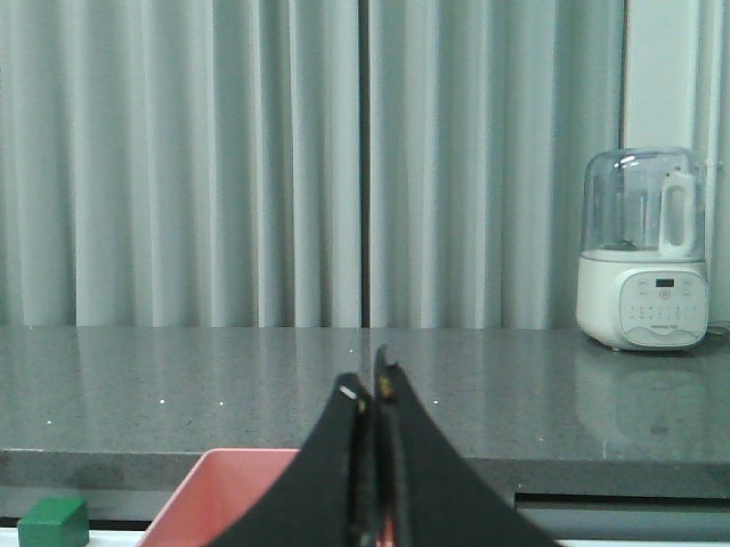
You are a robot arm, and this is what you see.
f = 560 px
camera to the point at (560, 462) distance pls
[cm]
Around 60.5cm.
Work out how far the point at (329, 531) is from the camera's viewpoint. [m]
Looks like 0.064m.
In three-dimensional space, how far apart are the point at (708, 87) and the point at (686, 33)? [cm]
~11.7cm
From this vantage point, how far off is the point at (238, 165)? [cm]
It's about 126.1cm away.
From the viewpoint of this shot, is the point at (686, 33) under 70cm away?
no
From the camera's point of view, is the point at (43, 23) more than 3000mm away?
no
